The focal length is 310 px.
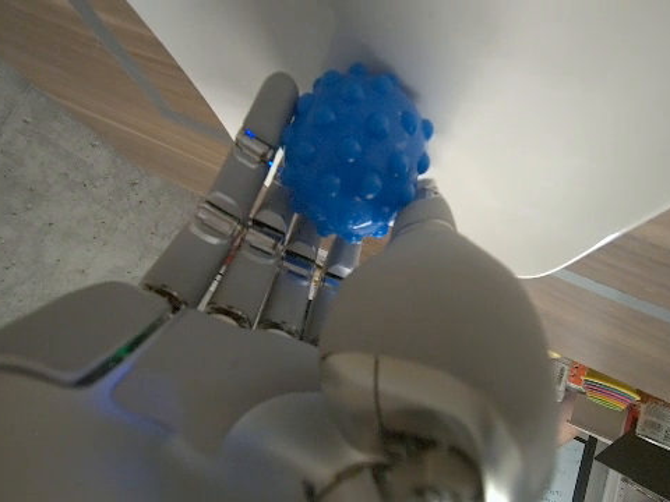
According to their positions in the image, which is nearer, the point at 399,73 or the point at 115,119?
the point at 399,73

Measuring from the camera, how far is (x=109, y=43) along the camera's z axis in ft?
0.669

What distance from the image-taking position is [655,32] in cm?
6.4

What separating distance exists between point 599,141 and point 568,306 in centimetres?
22.9

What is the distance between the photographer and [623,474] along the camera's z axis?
2.196 ft

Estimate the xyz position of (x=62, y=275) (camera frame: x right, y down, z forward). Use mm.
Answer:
(-431, 36, 485)

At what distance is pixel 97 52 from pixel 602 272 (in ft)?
1.212

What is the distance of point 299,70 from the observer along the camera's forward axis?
12.3 centimetres

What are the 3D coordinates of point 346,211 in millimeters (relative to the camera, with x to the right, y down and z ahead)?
(4, -12, 103)

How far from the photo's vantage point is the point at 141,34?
7.06 inches

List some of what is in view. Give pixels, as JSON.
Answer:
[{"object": "stress ball", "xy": [353, 154]}]

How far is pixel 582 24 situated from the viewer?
0.069m

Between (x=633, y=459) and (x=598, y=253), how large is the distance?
821 millimetres

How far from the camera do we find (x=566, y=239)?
5.61 inches

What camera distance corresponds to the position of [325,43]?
10.7 cm

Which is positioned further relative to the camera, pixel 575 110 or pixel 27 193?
pixel 27 193

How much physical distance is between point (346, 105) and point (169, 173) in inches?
18.10

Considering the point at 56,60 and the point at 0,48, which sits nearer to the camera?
the point at 56,60
